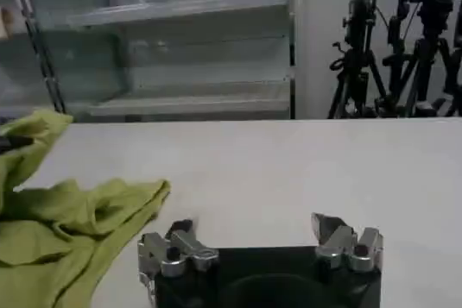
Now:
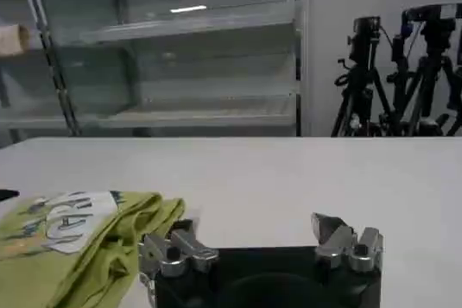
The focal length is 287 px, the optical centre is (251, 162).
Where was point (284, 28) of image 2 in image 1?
[278, 11]
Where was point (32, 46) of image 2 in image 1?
[16, 30]
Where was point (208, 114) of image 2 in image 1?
[201, 100]
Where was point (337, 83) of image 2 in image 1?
[332, 67]
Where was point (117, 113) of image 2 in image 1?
[108, 100]
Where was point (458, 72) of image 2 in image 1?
[454, 55]
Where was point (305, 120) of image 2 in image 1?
[299, 105]
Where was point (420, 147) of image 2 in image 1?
[417, 128]
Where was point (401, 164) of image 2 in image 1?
[397, 145]
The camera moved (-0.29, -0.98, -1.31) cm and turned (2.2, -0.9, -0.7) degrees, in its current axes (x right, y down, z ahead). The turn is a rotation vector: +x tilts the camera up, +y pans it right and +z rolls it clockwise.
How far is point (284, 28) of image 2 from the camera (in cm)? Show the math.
Match in image 1: (278, 11)
Lens distortion: small
With the camera's turn undone = (278, 11) rotated by (-2.2, 0.9, 0.7) degrees = (284, 25)
Shift in y = 25 - 28 = -3 px, too small to triangulate
Depth by eye ≈ 131.7 cm
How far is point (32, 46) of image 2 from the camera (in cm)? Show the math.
Match in image 1: (16, 30)
Lens distortion: small
With the camera's turn undone = (16, 30) rotated by (-2.2, 0.9, 0.7) degrees = (29, 42)
Shift in y = 42 - 46 = -4 px, too small to triangulate
Depth by eye ≈ 125.5 cm
